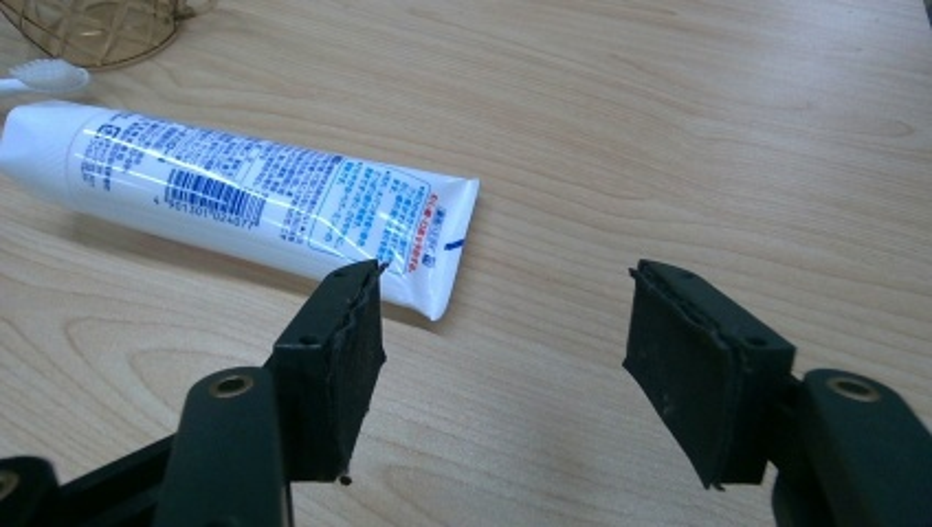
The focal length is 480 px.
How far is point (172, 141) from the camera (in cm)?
15.5
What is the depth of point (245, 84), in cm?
23.0
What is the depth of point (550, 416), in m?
0.14
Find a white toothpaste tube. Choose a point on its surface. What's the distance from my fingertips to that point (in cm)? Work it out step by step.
Where the fingertips would meet: pixel (503, 291), depth ≈ 11.2 cm
White toothpaste tube: pixel (300, 209), depth ≈ 15.2 cm
Ahead = object depth − fingertip depth = 15.2 − 11.2 = 4.0 cm
Right of the fingertips ≈ -6.1 cm
Down from the fingertips ≈ -2.4 cm
Total distance = √(ahead² + right² + down²) = √(4.0² + (-6.1)² + (-2.4)²) = 7.7 cm
